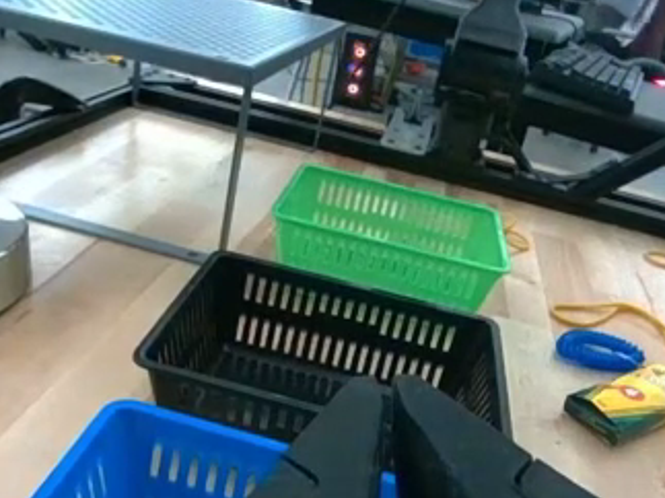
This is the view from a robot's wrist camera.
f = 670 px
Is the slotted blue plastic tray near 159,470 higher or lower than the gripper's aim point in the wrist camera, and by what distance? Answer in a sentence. In the end effector frame, the vertical misalignment between the approach axis and the slotted blue plastic tray near 159,470 is 88 millimeters down.
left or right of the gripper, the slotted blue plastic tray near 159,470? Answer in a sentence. With the gripper as reference, the slotted blue plastic tray near 159,470 sits to the left.
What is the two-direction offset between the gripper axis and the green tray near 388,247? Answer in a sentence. In the tool frame, pointing the fingers straight at the green tray near 388,247 calls for a shift of 26 millimeters right and 63 millimeters down.
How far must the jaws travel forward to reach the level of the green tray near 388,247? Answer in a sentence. The approach depth from the fingertips to the green tray near 388,247 is about 295 millimeters.
